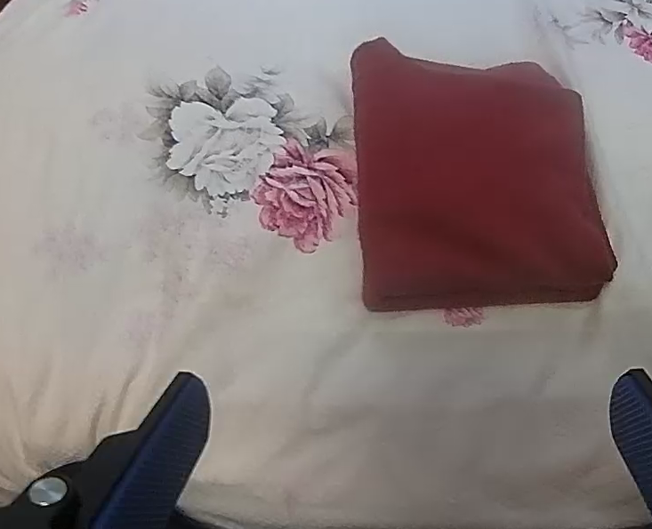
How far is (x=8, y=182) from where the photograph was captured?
0.573m

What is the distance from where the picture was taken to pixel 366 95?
1.853 ft

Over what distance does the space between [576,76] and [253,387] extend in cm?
53.5

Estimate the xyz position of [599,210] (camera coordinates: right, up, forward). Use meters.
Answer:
(0.278, 0.053, 0.508)

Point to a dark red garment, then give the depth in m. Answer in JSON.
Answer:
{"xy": [477, 180], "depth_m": 0.511}

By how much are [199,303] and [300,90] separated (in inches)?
11.05

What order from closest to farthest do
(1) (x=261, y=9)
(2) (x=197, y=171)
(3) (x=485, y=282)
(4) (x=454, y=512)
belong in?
(4) (x=454, y=512) < (3) (x=485, y=282) < (2) (x=197, y=171) < (1) (x=261, y=9)

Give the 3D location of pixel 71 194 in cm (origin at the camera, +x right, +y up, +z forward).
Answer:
(-28.3, 7.2, 55.6)

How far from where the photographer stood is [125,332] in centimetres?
47.8

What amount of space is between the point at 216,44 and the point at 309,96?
0.170 meters

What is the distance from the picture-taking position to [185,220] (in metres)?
0.529

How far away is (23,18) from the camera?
758 mm

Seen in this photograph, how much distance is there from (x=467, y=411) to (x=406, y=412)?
50 mm

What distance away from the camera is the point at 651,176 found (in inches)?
20.64

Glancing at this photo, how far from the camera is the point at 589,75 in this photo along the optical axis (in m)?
0.613

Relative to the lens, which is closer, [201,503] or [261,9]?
[201,503]

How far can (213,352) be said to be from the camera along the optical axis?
0.466 metres

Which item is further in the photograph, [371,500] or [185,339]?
[185,339]
